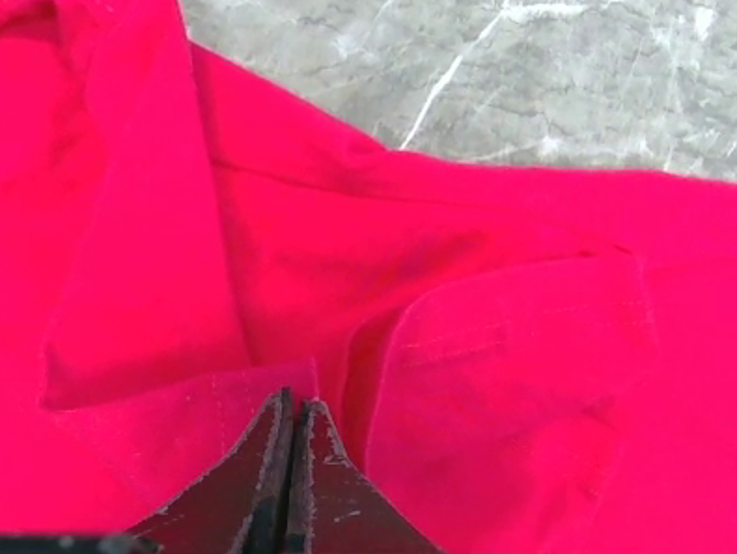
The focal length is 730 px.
What is the depth value of the spot at pixel (x=461, y=222)?
Answer: 22 centimetres.
Find the distance between the spot at pixel (x=512, y=342) and the spot at pixel (x=120, y=273).
Answer: 11 centimetres.
Range to the spot at pixel (x=512, y=342)?
Answer: 21 centimetres.
Pick the farther one: the spot at pixel (x=482, y=213) or the spot at pixel (x=96, y=25).
Answer: The spot at pixel (x=482, y=213).
Please report the distance between the lens and the spot at pixel (x=476, y=250).
Answer: 22 centimetres.
Now find how far the spot at pixel (x=461, y=222) is from the spot at pixel (x=476, y=250).
Answer: 1 centimetre.
Roughly how far is the spot at pixel (x=96, y=25) from the spot at pixel (x=68, y=206) in the actual scene?
Answer: 5 centimetres.
At what distance from the camera does the spot at pixel (x=120, y=273) appear?
Answer: 19 centimetres.
